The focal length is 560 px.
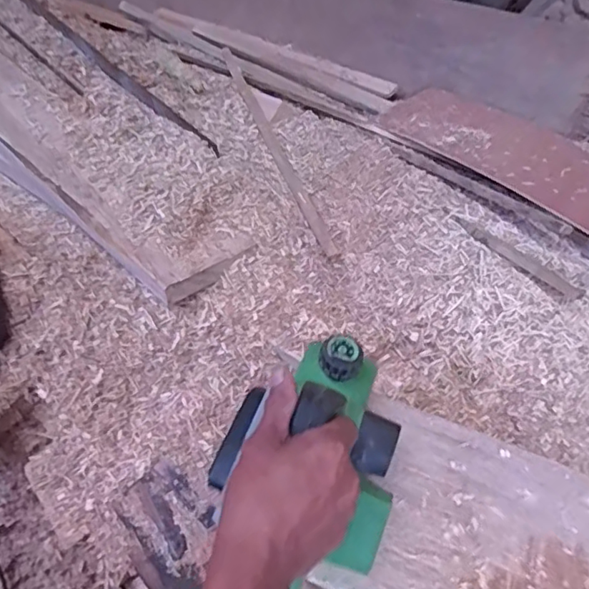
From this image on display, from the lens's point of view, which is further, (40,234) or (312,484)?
(40,234)

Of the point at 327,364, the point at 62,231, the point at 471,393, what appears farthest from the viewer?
the point at 62,231

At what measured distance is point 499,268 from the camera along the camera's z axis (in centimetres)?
74.1

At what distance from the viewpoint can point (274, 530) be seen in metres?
0.348

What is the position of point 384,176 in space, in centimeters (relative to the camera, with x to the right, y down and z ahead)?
(13.9, -18.1, 85.4)

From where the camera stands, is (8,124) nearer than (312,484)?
No

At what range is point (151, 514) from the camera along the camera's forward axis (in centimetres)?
63.0

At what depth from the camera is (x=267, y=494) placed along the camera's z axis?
1.180ft

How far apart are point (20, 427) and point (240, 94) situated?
67.4cm

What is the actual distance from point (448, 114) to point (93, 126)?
58.5 cm

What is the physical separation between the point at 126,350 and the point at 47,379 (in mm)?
114

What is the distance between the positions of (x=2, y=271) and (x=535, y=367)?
2.470 feet

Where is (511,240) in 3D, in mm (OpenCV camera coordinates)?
(302, -75, 773)

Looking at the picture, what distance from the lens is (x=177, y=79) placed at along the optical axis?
3.465 ft

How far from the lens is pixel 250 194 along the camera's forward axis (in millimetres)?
830

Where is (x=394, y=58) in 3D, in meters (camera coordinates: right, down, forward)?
(0.193, -0.453, 1.064)

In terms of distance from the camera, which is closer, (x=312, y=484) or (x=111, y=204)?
(x=312, y=484)

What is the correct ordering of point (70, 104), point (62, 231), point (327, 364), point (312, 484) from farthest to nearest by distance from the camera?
point (70, 104) > point (62, 231) > point (327, 364) > point (312, 484)

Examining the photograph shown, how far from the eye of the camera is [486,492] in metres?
0.539

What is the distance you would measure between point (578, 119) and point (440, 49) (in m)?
0.277

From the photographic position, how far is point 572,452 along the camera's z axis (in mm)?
661

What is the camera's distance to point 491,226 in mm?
778

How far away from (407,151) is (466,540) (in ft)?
1.940
